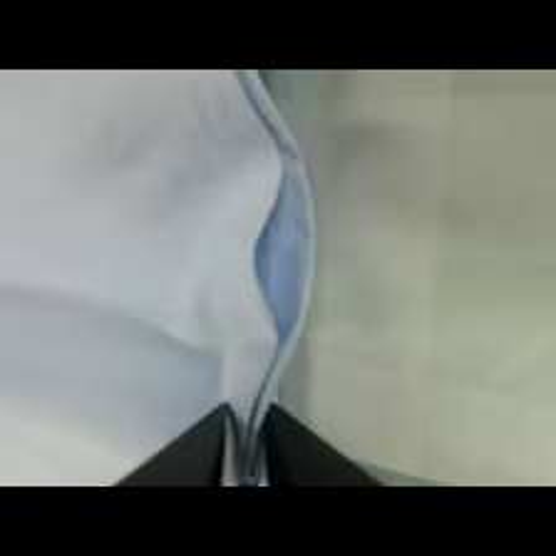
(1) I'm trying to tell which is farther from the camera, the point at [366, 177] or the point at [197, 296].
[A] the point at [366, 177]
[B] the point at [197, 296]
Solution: B
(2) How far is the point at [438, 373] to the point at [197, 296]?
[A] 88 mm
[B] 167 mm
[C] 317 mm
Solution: A
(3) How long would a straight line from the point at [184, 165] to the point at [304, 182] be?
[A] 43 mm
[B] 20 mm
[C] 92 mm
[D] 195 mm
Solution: A
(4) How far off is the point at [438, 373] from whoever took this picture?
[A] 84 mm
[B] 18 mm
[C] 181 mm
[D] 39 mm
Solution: C
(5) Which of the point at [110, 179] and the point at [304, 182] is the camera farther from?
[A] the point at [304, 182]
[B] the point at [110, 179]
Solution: B
